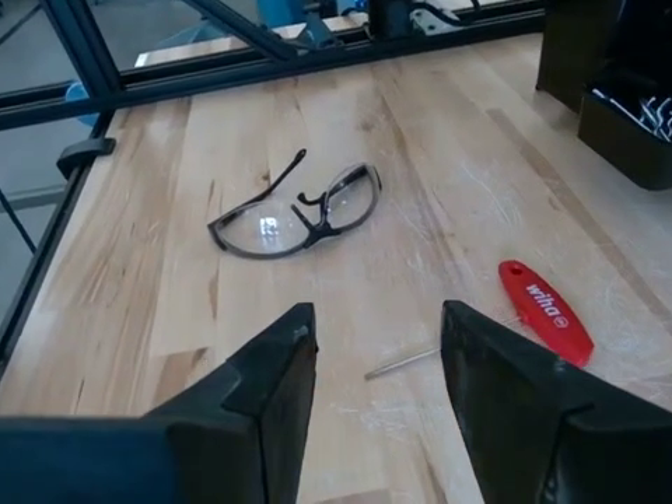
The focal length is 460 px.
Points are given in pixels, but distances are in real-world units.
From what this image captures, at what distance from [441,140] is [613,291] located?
0.670 ft

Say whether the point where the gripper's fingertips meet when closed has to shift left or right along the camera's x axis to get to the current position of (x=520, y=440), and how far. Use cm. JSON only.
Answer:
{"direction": "right", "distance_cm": 1.9}

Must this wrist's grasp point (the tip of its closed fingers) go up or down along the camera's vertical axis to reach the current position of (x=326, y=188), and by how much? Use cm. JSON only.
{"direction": "up", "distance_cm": 7.2}

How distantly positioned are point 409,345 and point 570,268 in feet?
0.398

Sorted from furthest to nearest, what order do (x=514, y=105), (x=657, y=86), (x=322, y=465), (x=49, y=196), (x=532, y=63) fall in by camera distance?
(x=49, y=196) > (x=532, y=63) > (x=514, y=105) > (x=657, y=86) > (x=322, y=465)

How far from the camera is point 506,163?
1.256ft

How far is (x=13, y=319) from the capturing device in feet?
1.053

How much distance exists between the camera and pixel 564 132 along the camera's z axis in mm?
404

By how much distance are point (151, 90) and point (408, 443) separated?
50.6cm

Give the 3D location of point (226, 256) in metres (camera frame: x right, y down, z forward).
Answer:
(-0.083, 0.004, 0.343)

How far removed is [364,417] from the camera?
0.790 feet

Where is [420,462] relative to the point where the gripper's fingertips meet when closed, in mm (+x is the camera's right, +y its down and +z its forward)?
(31, 85, 111)

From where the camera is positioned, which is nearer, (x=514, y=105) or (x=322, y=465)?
(x=322, y=465)

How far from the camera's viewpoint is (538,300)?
262mm

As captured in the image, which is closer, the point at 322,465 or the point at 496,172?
the point at 322,465

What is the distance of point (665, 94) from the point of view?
0.327m

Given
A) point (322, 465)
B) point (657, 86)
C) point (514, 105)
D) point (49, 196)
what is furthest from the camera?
point (49, 196)

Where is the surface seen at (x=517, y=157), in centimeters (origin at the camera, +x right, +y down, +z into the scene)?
(15.6, -8.1, 38.7)

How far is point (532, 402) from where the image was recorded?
2.65 inches

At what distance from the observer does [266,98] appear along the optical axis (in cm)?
52.4

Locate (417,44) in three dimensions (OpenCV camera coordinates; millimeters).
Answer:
(101, -256, 554)

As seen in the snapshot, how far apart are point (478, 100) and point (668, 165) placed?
0.211m

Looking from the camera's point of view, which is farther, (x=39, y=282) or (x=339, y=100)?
(x=339, y=100)

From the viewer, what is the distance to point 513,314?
0.275 meters

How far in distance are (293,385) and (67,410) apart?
0.251 meters

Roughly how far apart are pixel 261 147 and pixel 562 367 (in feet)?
1.348

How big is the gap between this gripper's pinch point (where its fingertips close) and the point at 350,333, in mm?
173
